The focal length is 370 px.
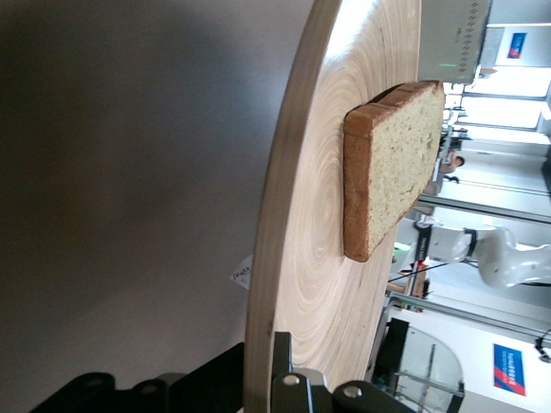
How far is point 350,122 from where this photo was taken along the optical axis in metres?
0.17

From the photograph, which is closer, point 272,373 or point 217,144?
point 272,373

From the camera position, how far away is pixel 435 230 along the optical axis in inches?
43.07

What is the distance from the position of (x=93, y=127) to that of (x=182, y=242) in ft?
0.34

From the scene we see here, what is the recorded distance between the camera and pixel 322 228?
0.597ft

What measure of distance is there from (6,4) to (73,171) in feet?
0.23

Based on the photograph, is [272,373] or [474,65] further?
[474,65]

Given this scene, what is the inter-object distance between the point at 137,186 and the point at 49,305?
75 mm

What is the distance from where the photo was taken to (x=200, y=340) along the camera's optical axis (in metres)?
0.30

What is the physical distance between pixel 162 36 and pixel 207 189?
0.351 ft

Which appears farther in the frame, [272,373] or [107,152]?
[107,152]

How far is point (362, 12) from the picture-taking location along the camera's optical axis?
0.516ft

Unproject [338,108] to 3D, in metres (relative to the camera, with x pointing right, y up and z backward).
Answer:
(0.028, 0.043, -0.162)

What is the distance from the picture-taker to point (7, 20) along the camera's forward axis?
14.1cm

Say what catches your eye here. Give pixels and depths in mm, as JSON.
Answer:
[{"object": "slice", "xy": [388, 168], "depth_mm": 201}]

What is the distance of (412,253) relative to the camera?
1.12 m

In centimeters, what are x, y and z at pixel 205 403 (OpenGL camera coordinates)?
(-2.1, -6.0, -11.0)

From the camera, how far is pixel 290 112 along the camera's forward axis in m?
0.11
